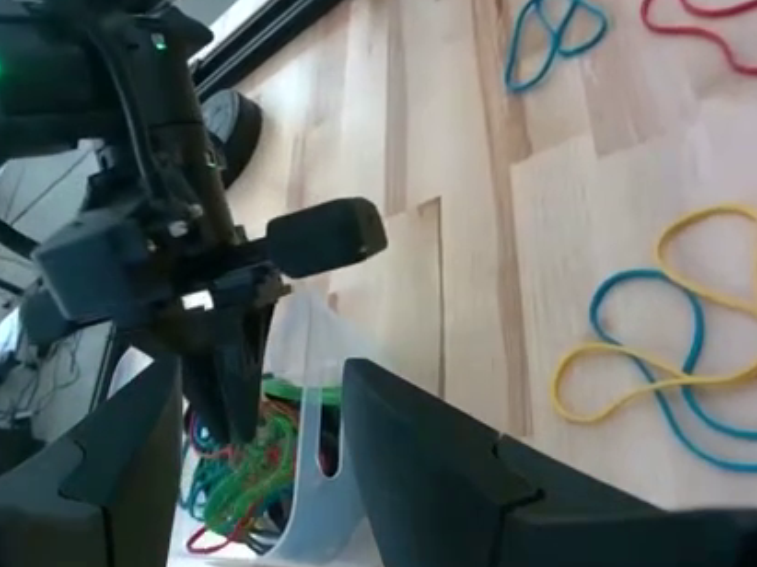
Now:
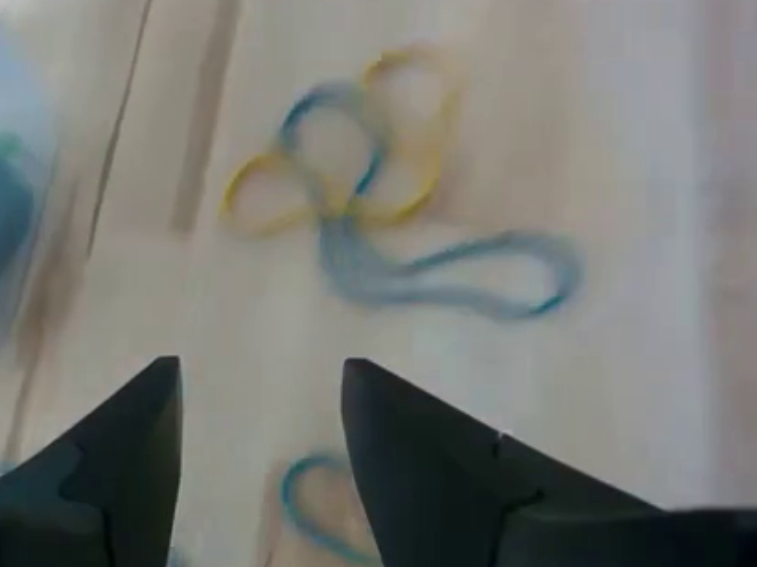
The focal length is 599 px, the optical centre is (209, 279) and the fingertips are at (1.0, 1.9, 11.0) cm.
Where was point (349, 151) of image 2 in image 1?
[665, 322]
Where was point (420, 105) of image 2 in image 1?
[725, 264]
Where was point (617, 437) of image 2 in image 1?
out of view
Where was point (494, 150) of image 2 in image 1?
out of view
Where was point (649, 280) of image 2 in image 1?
out of view
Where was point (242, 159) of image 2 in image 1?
[559, 358]
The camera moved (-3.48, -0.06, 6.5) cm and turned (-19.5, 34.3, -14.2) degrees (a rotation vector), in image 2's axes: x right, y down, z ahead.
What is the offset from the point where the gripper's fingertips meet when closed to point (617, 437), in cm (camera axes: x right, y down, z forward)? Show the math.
Match in image 1: out of view, so can't triangulate
Depth ≈ 18.9 cm
Right of the camera ≈ 13.1 cm
Down from the camera ≈ 5.0 cm
From the fingertips = (right, down, depth) − fingertips = (13.1, 5.0, 18.9) − (1.0, 1.9, 11.0) = (12.1, 3.1, 7.9) cm
Is that point where the fingertips would close? no
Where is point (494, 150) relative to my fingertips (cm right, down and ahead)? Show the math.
Match in image 1: out of view, so can't triangulate
Depth ≈ 22.6 cm
Right of the camera = (x − centre x) × depth / focal length = (494 − 209) × 22.6 / 599 = 10.8 cm
Down from the camera = (y − centre y) × depth / focal length = (150 − 279) × 22.6 / 599 = -4.9 cm
From the fingertips = (right, down, depth) − fingertips = (10.8, -4.9, 22.6) − (1.0, 1.9, 11.0) = (9.8, -6.8, 11.6) cm
Is that point where the fingertips would close? no
